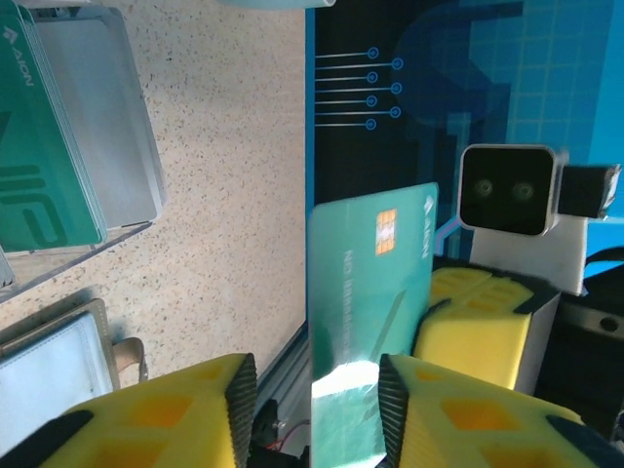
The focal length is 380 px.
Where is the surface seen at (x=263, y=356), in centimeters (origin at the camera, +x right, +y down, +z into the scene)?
(-6.4, 16.3, 50.2)

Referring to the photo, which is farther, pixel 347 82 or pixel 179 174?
pixel 347 82

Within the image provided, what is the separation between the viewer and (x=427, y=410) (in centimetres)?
6.3

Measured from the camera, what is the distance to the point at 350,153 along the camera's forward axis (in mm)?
646

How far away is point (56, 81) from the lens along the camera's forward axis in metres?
0.15

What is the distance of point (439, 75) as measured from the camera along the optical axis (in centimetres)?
58.2

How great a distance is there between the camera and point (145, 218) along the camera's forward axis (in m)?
0.18

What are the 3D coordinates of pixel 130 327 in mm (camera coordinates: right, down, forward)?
(-131, 68, 272)

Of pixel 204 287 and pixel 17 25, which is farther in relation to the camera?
pixel 204 287

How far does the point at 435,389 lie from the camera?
7.0 cm

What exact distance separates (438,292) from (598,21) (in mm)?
586

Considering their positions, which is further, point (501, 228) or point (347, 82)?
point (347, 82)

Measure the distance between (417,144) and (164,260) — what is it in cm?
45.3

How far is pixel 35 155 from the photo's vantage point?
5.69 inches

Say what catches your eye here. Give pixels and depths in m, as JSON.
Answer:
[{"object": "card", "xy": [366, 283], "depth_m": 0.096}]

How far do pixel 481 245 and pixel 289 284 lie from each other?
1.326ft

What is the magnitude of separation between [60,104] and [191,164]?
0.18 meters

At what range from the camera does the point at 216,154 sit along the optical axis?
363mm
